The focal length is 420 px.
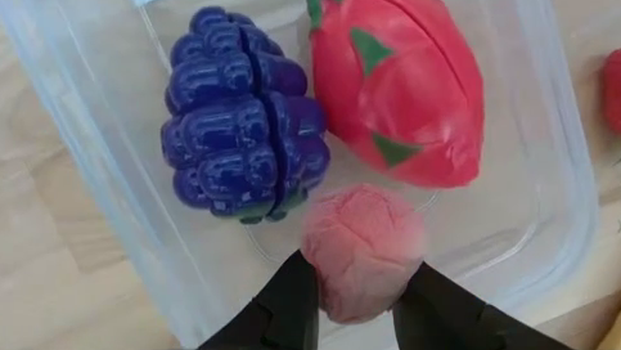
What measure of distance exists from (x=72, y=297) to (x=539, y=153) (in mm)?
191

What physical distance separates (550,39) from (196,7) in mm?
134

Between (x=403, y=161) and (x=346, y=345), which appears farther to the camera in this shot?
(x=346, y=345)

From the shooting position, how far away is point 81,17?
144mm

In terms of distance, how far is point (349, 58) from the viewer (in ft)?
0.370

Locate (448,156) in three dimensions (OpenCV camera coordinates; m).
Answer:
(0.039, -0.005, 0.118)

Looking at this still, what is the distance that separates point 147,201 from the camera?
0.502 ft

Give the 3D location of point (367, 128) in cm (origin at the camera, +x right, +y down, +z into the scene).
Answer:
(1.6, -1.3, 11.6)

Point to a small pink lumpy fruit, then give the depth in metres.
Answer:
(358, 243), 0.085 metres

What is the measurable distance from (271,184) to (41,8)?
0.336 ft

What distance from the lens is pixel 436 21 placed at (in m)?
0.114

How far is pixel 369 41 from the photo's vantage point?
0.359 ft

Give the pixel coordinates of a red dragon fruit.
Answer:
(399, 75)

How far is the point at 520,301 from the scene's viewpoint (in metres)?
0.174

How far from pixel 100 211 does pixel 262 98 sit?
0.267ft

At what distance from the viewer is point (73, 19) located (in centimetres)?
14.4

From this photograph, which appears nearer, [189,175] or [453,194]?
[189,175]

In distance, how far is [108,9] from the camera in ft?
0.475

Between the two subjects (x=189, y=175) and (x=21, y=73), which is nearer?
(x=189, y=175)
